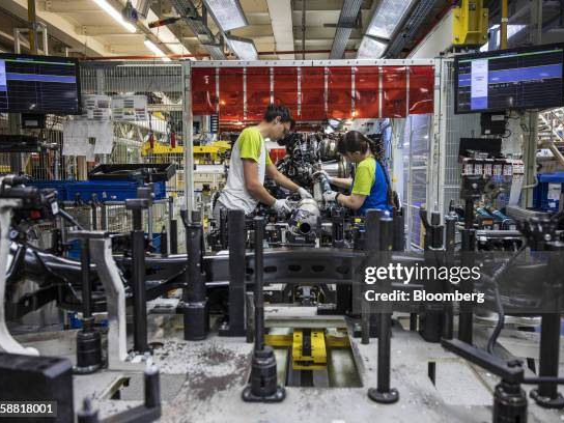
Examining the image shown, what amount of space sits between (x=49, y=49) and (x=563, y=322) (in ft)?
29.2

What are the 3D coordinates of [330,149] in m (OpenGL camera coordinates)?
(0.63, 0.80, -5.23)

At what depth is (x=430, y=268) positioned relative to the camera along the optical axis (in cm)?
149

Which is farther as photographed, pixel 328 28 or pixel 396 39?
pixel 328 28

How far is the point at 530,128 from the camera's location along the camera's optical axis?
12.4 ft

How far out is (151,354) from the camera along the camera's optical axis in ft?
4.46

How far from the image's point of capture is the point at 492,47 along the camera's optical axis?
4542mm

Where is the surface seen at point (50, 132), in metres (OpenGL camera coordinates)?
(-2.41, 0.83, -4.28)

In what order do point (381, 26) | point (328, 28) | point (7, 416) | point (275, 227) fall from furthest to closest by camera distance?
1. point (328, 28)
2. point (381, 26)
3. point (275, 227)
4. point (7, 416)

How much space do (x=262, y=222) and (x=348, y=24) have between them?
17.3 ft

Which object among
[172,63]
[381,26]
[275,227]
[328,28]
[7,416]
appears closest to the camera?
[7,416]

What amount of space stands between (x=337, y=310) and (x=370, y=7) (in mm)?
5907

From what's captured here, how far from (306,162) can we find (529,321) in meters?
3.81

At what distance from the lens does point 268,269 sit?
5.23 ft

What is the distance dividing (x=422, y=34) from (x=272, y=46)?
295 cm

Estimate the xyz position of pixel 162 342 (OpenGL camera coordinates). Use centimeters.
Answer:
(-43, -48, -148)

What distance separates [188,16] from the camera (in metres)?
4.93

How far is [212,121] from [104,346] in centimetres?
508

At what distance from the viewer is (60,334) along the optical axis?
160 centimetres

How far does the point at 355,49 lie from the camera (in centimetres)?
816

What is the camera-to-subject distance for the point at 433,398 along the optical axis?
109cm

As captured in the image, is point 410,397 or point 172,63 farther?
point 172,63

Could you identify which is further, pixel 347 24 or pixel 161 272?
pixel 347 24
